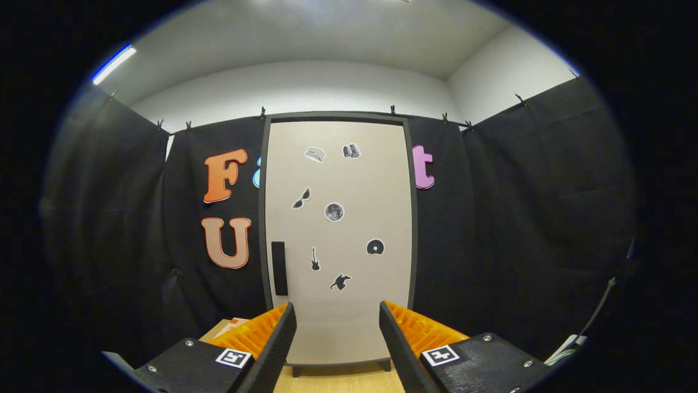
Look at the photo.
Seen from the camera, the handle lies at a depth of 47.0 centimeters.
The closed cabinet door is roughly 40.8 centimeters across.
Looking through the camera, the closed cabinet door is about 51.1 centimeters away.
